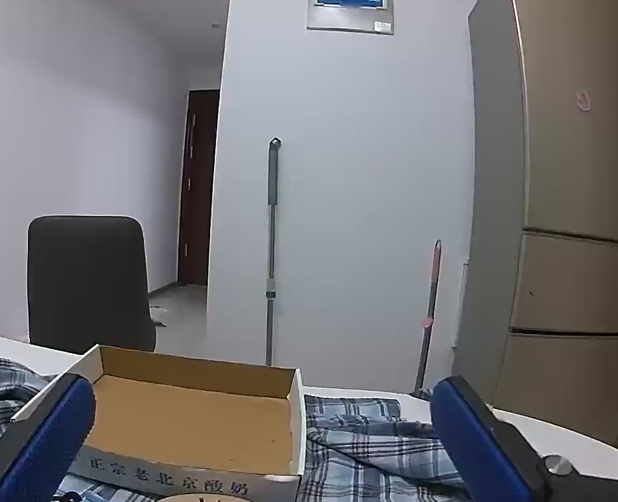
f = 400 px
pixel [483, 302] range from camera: 114.8 cm
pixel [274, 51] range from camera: 136.7 cm
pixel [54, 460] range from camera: 7.0 cm
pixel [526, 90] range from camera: 83.7 cm
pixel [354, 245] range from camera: 140.9 cm
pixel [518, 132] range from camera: 90.8 cm
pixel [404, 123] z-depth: 135.2 cm
